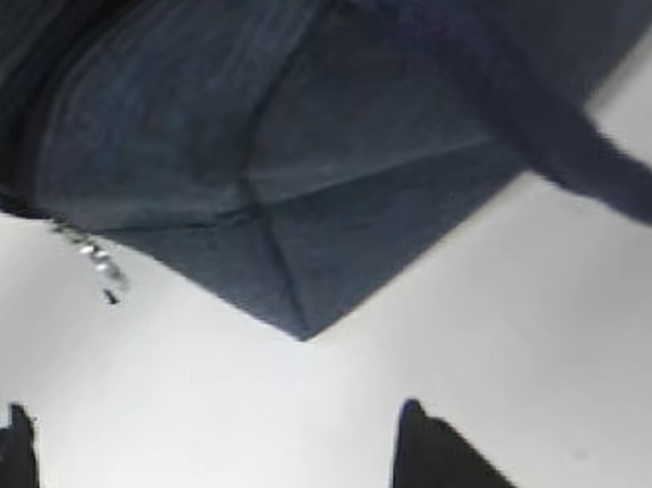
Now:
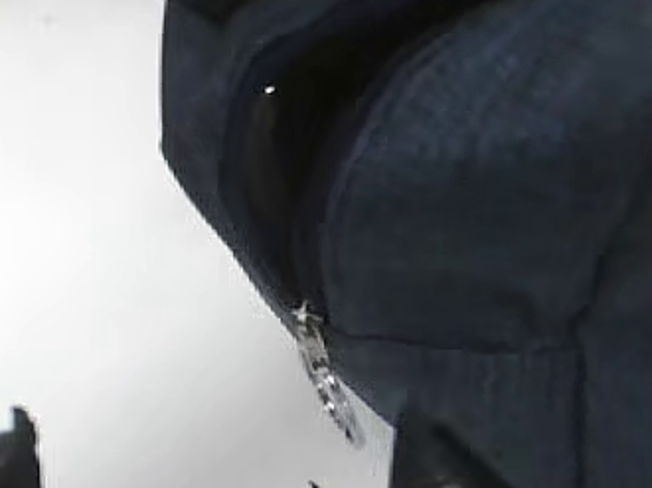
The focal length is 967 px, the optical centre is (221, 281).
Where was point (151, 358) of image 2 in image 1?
out of view
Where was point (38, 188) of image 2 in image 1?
out of view
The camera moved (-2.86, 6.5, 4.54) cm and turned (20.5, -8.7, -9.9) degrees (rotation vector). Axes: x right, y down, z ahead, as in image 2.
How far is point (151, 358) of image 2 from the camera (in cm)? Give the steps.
Match in image 1: out of view, so can't triangulate
Estimated depth: about 33.9 cm
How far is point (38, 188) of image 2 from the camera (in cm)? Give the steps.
Match in image 1: out of view, so can't triangulate
Estimated depth: about 40.3 cm
